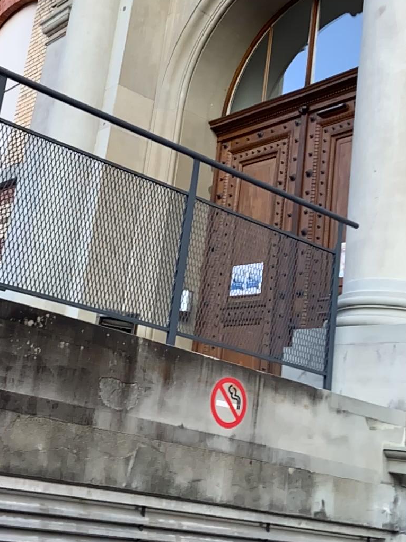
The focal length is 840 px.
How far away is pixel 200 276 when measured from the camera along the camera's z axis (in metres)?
4.02

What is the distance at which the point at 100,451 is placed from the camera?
3103 millimetres

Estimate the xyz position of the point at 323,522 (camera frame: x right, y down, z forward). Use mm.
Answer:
(524, 1092, 3868)

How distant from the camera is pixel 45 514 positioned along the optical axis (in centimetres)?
296

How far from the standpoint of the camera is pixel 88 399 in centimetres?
308

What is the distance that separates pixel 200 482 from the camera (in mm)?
3408

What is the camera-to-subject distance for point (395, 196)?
193 inches

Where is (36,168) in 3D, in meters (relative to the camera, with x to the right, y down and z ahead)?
(-0.69, -0.42, 3.48)

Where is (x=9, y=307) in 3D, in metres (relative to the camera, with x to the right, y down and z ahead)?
(-0.66, 0.13, 2.88)

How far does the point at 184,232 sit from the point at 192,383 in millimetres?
865

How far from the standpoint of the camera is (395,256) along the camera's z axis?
480cm

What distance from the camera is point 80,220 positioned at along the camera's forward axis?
11.8ft

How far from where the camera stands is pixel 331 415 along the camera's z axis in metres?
3.92
